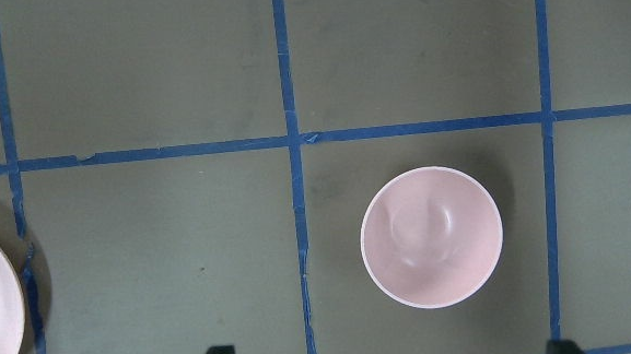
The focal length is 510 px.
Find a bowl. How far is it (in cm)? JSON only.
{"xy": [431, 235], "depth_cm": 46.8}
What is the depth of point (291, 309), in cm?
47.0
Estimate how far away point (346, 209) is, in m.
0.464
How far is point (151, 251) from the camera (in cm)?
45.2
